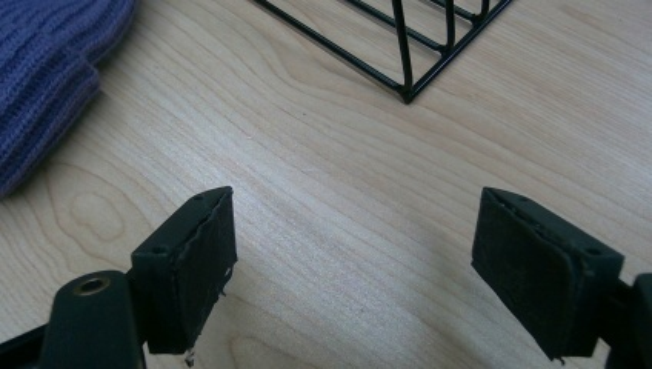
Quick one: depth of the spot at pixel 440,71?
The spot at pixel 440,71 sits about 15.1 cm away.
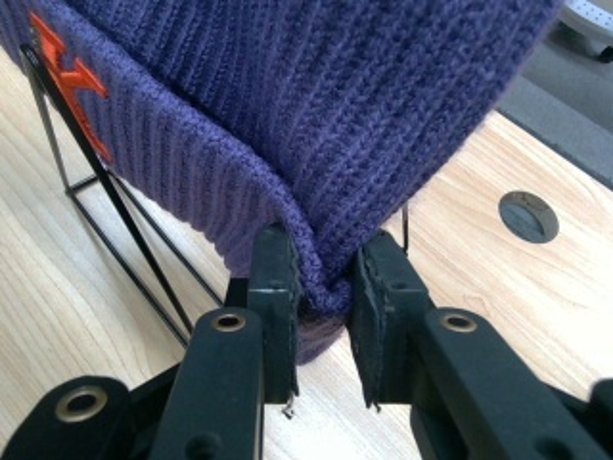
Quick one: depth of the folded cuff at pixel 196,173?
The folded cuff at pixel 196,173 sits about 9.8 cm away.
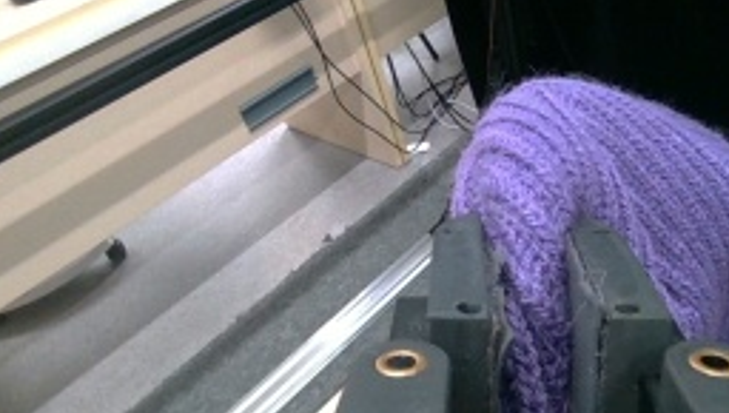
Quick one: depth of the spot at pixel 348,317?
The spot at pixel 348,317 sits about 139.6 cm away.
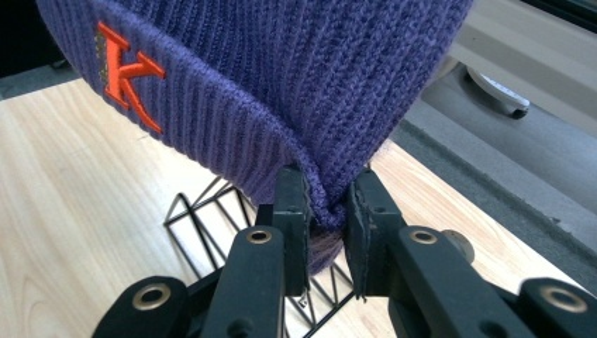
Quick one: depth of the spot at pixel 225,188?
The spot at pixel 225,188 sits about 38.6 cm away.
